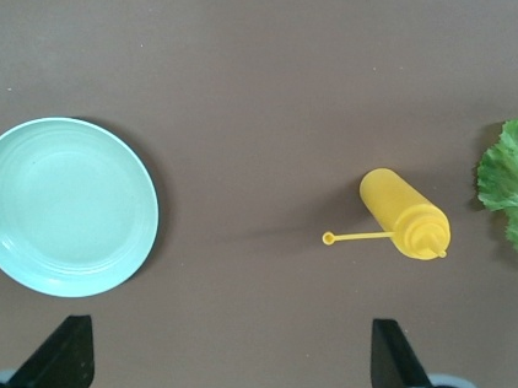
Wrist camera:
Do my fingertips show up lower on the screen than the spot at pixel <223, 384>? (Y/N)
N.
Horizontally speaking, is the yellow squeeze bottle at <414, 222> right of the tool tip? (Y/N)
Y.
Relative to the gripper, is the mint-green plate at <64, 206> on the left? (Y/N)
Y.
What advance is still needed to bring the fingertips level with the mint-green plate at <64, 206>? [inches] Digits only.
14.1
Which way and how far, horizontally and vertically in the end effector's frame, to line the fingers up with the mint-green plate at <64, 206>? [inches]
8.3 to the left / 1.4 down
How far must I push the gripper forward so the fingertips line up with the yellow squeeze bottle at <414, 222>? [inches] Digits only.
8.6
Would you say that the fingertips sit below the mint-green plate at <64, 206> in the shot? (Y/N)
Y.
